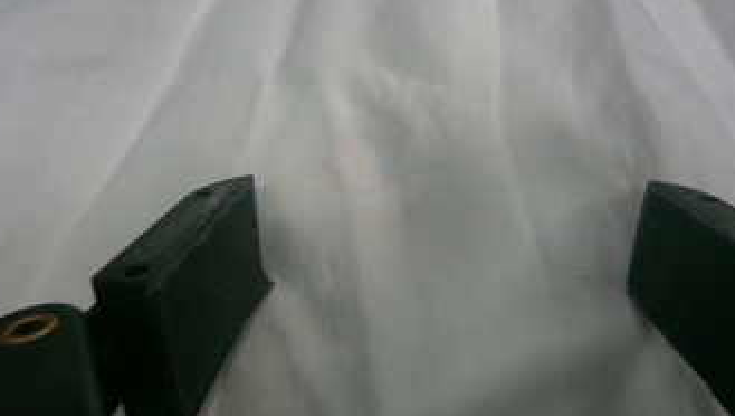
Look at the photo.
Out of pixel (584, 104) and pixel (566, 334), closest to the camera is pixel (566, 334).
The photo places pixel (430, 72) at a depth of 13 centimetres.
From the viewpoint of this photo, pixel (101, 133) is 13 centimetres away.
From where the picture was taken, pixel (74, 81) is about 14 centimetres away.
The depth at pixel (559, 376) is 10 centimetres.
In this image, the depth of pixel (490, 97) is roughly 13 centimetres.
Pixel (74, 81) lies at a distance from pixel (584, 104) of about 14 centimetres.
